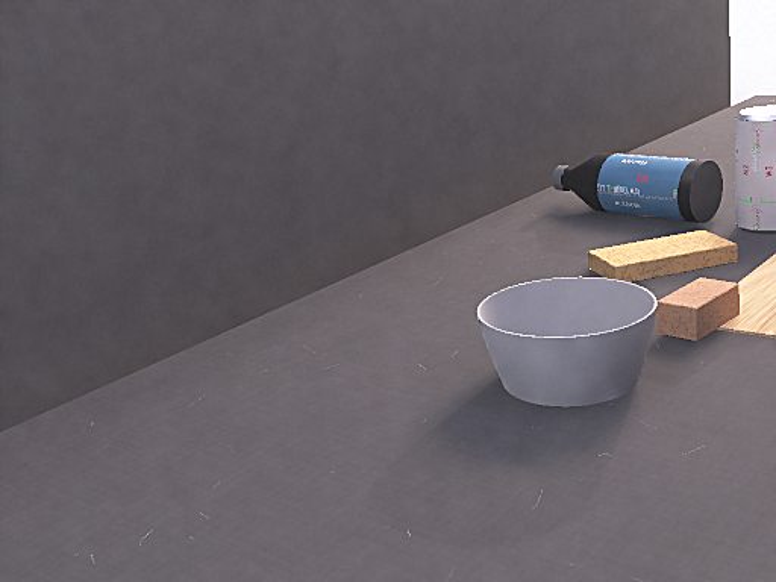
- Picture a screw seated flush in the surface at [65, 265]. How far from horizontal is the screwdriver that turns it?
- 0°.
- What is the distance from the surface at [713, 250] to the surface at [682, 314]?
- 19 centimetres.
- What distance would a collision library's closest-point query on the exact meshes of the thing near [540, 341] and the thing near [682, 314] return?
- 4 centimetres.
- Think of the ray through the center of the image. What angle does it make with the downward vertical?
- 72°.
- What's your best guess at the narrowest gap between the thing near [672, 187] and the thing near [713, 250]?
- 7 centimetres.
